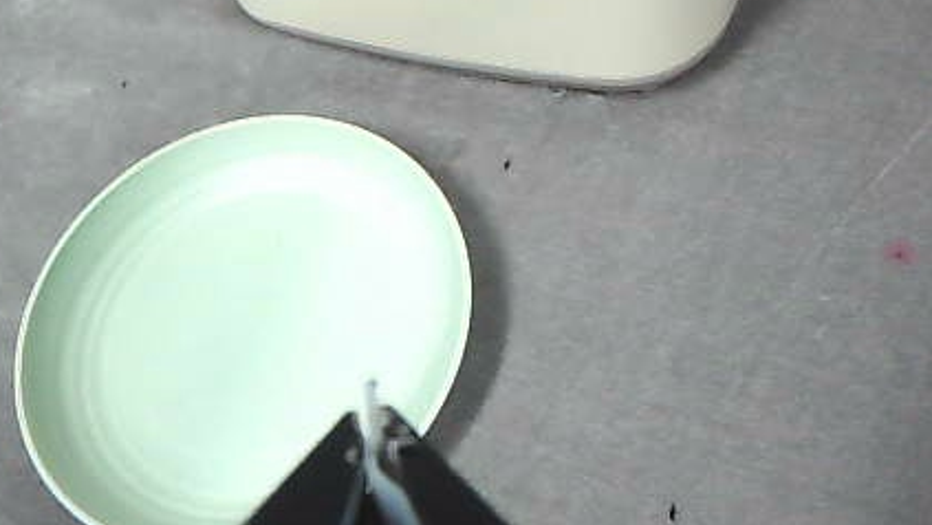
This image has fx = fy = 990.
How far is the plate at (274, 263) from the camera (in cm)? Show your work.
Actual size ≈ 19.8 cm
Opposite edges: (25, 438), (447, 204)
Size in pixels = √((447 − 25)² + (438 − 204)²) = 483 px
Depth = focal length × actual size / size in pixels = 990 × 19.8 / 483 = 40.6 cm
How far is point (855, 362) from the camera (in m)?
0.36
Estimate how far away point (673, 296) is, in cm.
39.3
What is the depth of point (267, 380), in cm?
41.2
